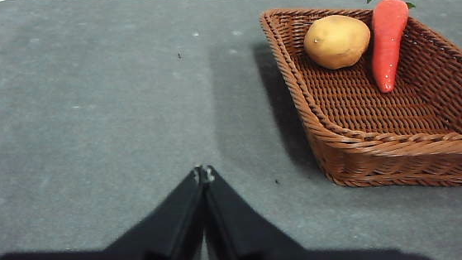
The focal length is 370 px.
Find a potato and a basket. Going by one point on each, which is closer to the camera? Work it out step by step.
Potato: at (335, 40), depth ≈ 41.2 cm
Basket: at (373, 138), depth ≈ 25.3 cm
Comparison: 25.3 < 41.2
Closer to the camera: basket
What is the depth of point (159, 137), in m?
0.348
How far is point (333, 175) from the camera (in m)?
0.297
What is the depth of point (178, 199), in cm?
10.3
